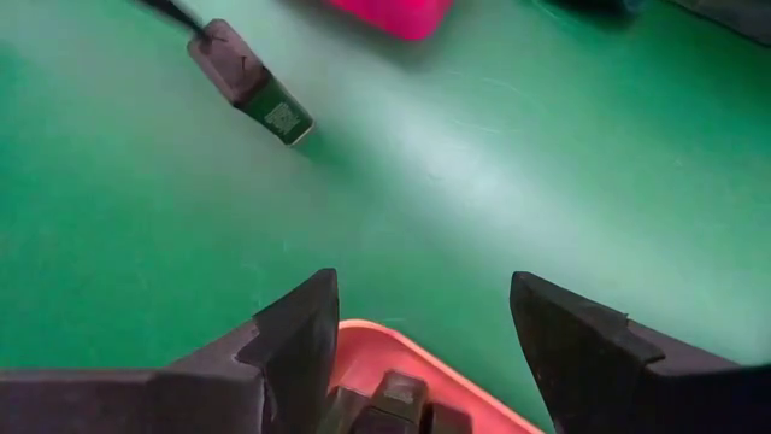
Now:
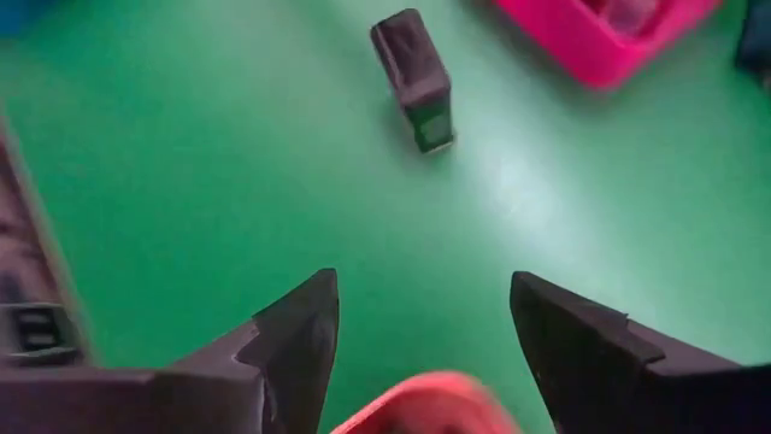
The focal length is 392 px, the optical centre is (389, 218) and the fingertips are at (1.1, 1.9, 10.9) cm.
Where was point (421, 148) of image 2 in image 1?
[283, 140]
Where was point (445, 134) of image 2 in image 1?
[299, 120]
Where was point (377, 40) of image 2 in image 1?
[195, 55]
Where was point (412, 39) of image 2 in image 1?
[226, 45]
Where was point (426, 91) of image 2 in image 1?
[251, 86]
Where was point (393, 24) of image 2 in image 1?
[206, 36]
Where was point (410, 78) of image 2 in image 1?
[232, 79]
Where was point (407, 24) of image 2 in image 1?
[219, 34]
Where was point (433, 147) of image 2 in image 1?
[296, 136]
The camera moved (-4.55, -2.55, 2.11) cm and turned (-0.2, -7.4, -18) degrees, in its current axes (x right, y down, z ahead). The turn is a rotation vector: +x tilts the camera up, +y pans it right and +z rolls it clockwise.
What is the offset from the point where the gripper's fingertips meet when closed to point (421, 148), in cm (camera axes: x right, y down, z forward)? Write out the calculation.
In image 1: (283, 140)
Lens distortion: small
Corrected for the turn = (283, 140) rotated by (0.2, 7.4, 18) degrees = (363, 120)
Disparity in x = 363 - 421 = -58 px
Pixels from centre = 363 - 389 = -26 px
Depth = (focal length * move right - pixels from centre * move ahead) / disparity = (392 * (-4.55) - (-26) * 2.11) / (-58) = (-1783.6 - (-54.86)) / (-58) = -1728.74 / (-58) = 29.8 cm
Right of the camera = (x - centre x) * depth / focal length = (421 - 389) * 29.8 / 392 = 2.4 cm
Down from the camera = (y - centre y) * depth / focal length = (148 - 218) * 29.8 / 392 = -5.3 cm
From the fingertips = (right, down, depth) - fingertips = (2.4, -5.3, 29.8) - (1.1, 1.9, 10.9) = (1.3, -7.2, 18.9) cm
Would closing now pinch that exact spot? no
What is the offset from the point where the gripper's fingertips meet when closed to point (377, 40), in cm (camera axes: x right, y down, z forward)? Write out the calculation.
In image 1: (195, 55)
Lens distortion: small
Corrected for the turn = (195, 55) rotated by (0.2, 7.4, 18) degrees = (310, 19)
Disparity in x = 310 - 377 = -67 px
Pixels from centre = 310 - 389 = -79 px
Depth = (focal length * move right - pixels from centre * move ahead) / disparity = (392 * (-4.55) - (-79) * 2.11) / (-67) = (-1783.6 - (-166.69)) / (-67) = -1616.91 / (-67) = 24.1 cm
Right of the camera = (x - centre x) * depth / focal length = (377 - 389) * 24.1 / 392 = -0.7 cm
Down from the camera = (y - centre y) * depth / focal length = (40 - 218) * 24.1 / 392 = -10.9 cm
From the fingertips = (right, down, depth) - fingertips = (-0.7, -10.9, 24.1) - (1.1, 1.9, 10.9) = (-1.8, -12.8, 13.2) cm
Would closing now pinch that exact spot? no
